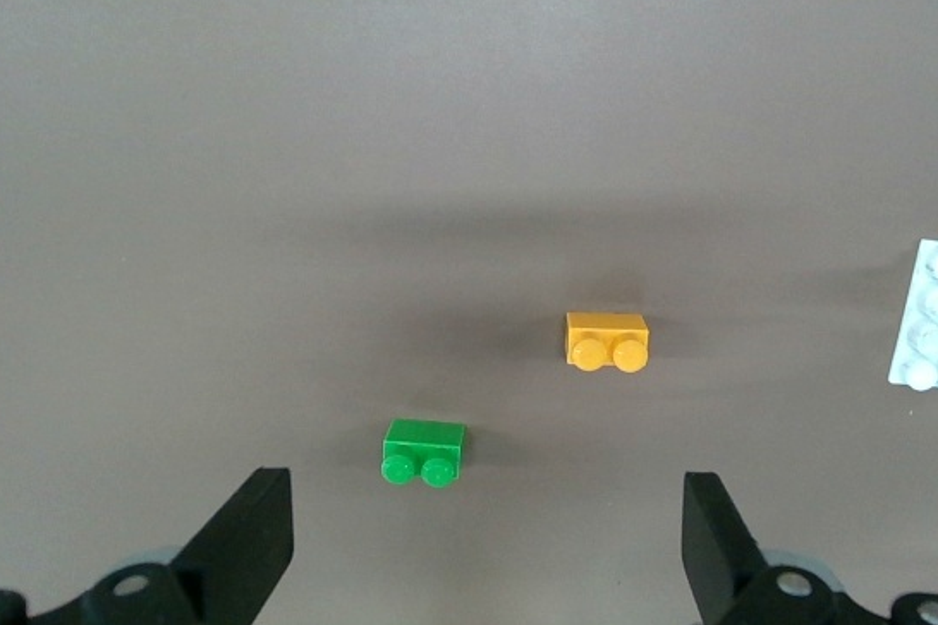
Prompt: If the arm swaps the places of the green two-stud brick near (418, 447) and the yellow block near (598, 339), which way does the green two-stud brick near (418, 447) travel in the image, left or right?
Response: Right.

Prompt: Always grabbing the leftmost remaining item in view, which of the green two-stud brick near (418, 447) or the yellow block near (598, 339) gets picked second?
Response: The yellow block.

Prompt: With a gradient filter shading the lower part of the frame, which of the yellow block near (598, 339) or the green two-stud brick near (418, 447) receives heavier shading?
Response: The green two-stud brick.

